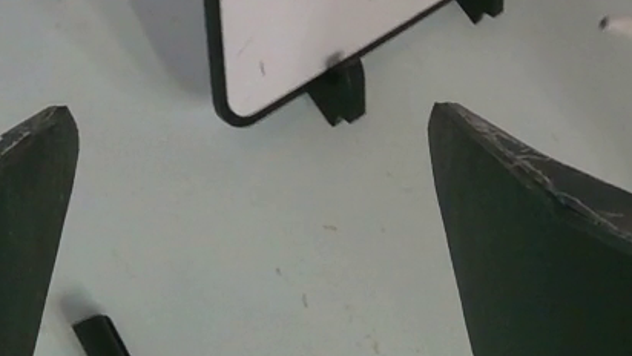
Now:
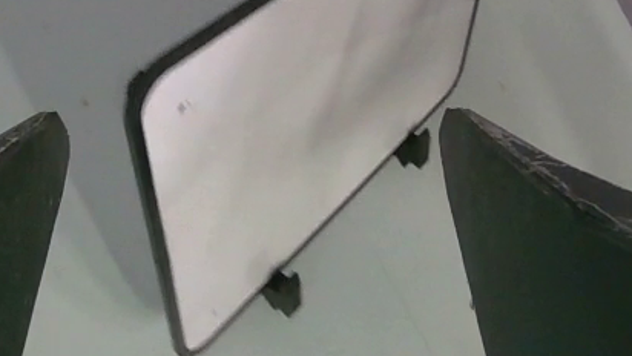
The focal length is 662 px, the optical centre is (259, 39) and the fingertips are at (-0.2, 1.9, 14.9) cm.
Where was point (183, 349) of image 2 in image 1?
[229, 114]
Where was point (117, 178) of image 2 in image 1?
out of view
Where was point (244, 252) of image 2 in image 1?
[310, 25]
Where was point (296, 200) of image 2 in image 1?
out of view
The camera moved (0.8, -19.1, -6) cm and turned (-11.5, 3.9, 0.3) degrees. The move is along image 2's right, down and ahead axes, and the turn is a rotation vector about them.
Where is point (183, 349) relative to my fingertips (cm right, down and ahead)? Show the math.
Match in image 1: (229, 114)
Lens distortion: small
Without the rotation = (229, 114) rotated by (11.5, -3.9, -0.3) degrees = (184, -19)
Disparity in y = -19 - 349 = -368 px
Pixels from centre = -19 - 39 = -58 px
Depth = (focal length * move down - pixels from centre * move ahead) / disparity = (662 * (-19.1) - (-58) * (-6)) / (-368) = (-12644.2 - 348) / (-368) = -12992.2 / (-368) = 35.3 cm
Right of the camera = (x - centre x) * depth / focal length = (183 - 259) * 35.3 / 662 = -4.1 cm
Down from the camera = (y - centre y) * depth / focal length = (349 - 39) * 35.3 / 662 = 16.5 cm
From the fingertips = (right, down, depth) - fingertips = (-4.1, 16.5, 35.3) - (-0.2, 1.9, 14.9) = (-3.9, 14.6, 20.4) cm
Between the fingers? no
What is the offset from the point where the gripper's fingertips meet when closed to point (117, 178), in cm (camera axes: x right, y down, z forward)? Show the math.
Match in image 1: out of view, so can't triangulate
Depth ~ 39.3 cm
Right of the camera = (x - centre x) * depth / focal length = (117 - 259) * 39.3 / 662 = -8.4 cm
Down from the camera = (y - centre y) * depth / focal length = (178 - 39) * 39.3 / 662 = 8.3 cm
From the fingertips = (right, down, depth) - fingertips = (-8.4, 8.3, 39.3) - (-0.2, 1.9, 14.9) = (-8.2, 6.4, 24.4) cm
Between the fingers? no
